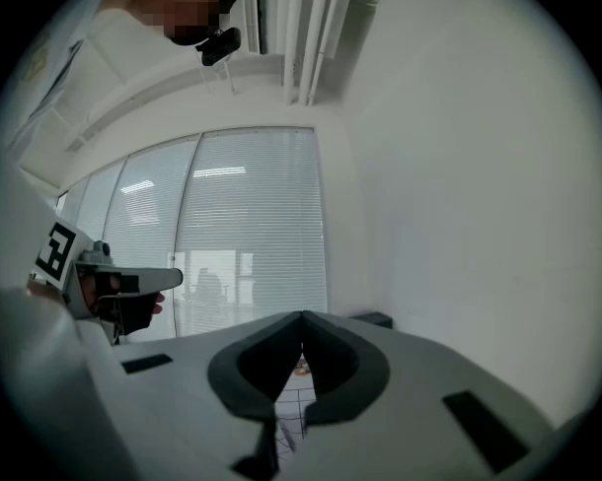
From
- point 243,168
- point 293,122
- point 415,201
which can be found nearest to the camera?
point 415,201

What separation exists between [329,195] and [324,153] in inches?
15.57

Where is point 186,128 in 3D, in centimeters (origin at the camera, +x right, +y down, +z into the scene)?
(-115.7, -112.3, 106.8)

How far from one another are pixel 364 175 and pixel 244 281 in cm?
107.4

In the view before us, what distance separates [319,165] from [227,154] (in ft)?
2.47

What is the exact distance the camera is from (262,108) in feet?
3.83

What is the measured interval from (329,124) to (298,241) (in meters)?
1.15

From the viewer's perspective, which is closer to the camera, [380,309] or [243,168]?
[380,309]

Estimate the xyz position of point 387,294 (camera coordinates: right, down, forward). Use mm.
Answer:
(473, 296, 724)

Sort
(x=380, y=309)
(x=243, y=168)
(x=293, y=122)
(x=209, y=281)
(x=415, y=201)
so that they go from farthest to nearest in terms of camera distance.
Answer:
(x=293, y=122)
(x=243, y=168)
(x=209, y=281)
(x=380, y=309)
(x=415, y=201)

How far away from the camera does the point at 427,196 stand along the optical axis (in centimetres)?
47.7

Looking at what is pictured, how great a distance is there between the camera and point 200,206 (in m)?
0.95

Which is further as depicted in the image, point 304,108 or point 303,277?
point 304,108

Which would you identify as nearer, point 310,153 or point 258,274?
point 258,274

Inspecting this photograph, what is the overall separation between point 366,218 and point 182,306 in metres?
1.39

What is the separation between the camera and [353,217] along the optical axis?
39.35 inches

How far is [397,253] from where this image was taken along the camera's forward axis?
0.67 meters

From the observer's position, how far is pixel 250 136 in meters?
1.10

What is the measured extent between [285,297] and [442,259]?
0.83 meters

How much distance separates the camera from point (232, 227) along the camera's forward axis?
0.95 meters

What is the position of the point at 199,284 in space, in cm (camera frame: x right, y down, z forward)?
(-66.3, 28.7, 85.2)

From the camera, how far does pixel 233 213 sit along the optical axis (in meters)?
0.96

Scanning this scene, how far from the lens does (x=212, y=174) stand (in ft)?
3.30
